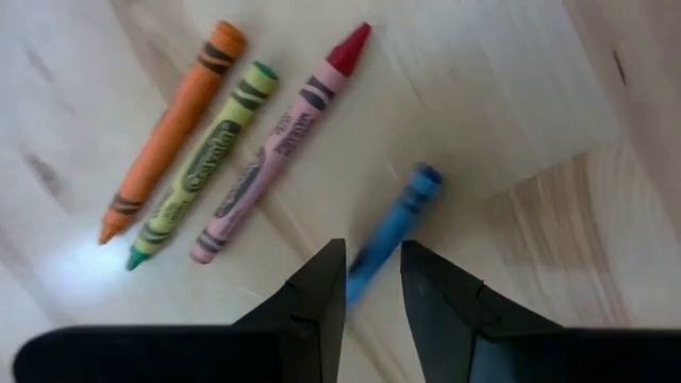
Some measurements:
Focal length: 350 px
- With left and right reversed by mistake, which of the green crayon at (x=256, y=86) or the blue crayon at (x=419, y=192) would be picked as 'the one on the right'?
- the green crayon
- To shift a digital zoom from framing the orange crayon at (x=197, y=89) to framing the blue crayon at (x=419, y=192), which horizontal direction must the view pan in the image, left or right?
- right
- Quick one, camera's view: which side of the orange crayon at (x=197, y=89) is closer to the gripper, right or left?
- right
